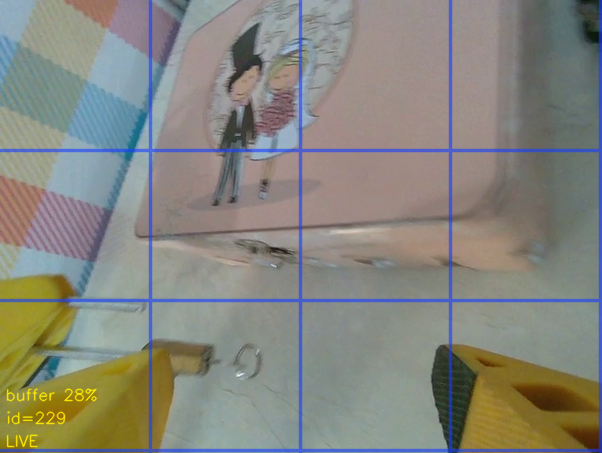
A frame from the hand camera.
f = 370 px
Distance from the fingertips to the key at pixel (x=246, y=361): 7.9 in.
